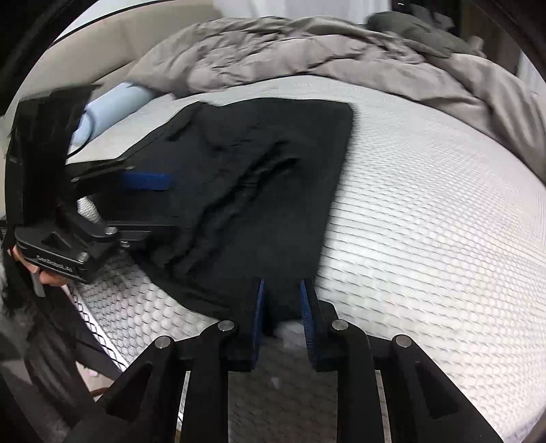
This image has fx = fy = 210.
I want to know how far pixel x=180, y=168 is from the camera. Tell me briefly.

Estimated at 18.8 centimeters.

Pixel x=339, y=236 from pixel x=201, y=330, distance? Tell me briefly.

It's about 11.3 centimeters.

distance pixel x=172, y=106 and pixel x=138, y=119
Tell me briefly.

Looks like 13.2 centimeters.

How far does the camera sit from pixel x=339, y=236? Tell me briefly.

It's about 14.2 centimeters away.

Pixel x=172, y=106 — depth? Tell me briefly.

Close to 46.4 centimeters.

Can you tell if pixel x=201, y=330 is more than 8 centimeters away from the camera? Yes or no?

Yes

